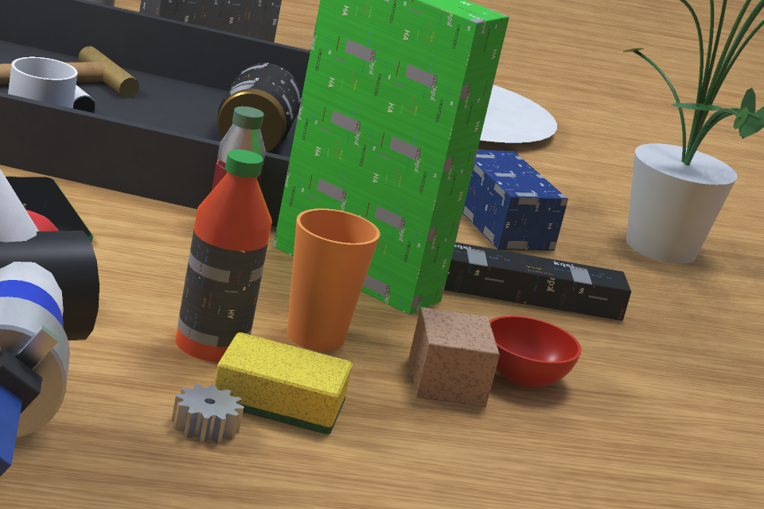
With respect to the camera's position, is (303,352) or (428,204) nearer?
(303,352)

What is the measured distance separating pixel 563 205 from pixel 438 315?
0.37 m

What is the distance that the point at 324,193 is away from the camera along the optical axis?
1604 mm

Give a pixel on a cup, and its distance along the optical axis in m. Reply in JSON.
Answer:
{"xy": [328, 275], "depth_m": 1.430}

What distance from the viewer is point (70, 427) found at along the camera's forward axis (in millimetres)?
1267

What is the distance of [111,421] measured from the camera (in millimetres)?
1286

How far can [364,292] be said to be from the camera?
1.60 meters

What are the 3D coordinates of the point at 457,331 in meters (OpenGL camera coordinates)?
(0.066, -0.068, -1.438)

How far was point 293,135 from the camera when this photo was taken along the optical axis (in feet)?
6.44

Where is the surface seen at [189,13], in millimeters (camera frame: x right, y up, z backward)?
(-248, 312, -2111)

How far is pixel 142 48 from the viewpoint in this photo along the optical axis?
2053mm

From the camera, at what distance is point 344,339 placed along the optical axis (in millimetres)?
1499

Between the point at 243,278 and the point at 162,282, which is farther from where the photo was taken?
the point at 162,282

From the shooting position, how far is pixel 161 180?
1.70 m

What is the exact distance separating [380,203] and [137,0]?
3.033 ft

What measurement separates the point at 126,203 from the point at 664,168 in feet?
1.93

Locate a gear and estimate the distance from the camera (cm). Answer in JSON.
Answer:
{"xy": [207, 413], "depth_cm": 128.2}

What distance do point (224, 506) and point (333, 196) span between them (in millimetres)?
463

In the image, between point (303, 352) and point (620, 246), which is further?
point (620, 246)
